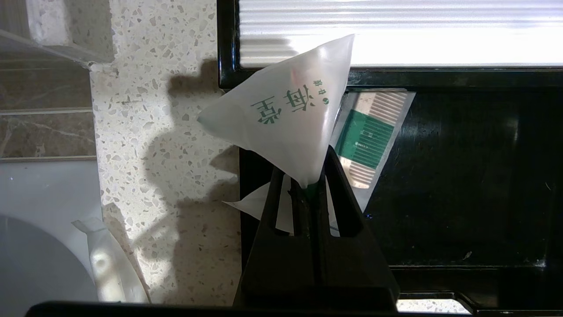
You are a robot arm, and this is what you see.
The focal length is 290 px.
Depth from the camera, the thin white packet @ column 272, row 116 as reference: is the green label @ column 366, row 133 closer or farther?

farther

Compared with 4 centimeters, is the green label @ column 366, row 133 wider?

no

which way does the green label @ column 366, row 133 need to move to get to the thin white packet @ column 272, row 116? left or right?

left

